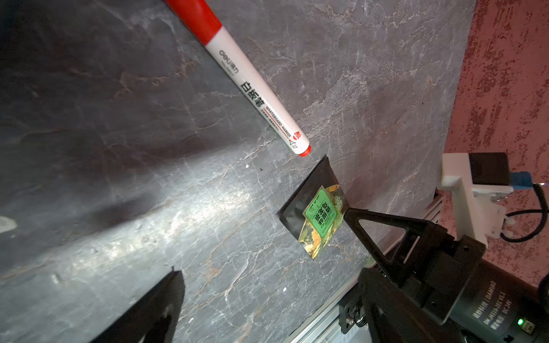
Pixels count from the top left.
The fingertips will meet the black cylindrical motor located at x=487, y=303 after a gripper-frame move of 0.159 meters right, 0.058 meters down and 0.023 meters forward.
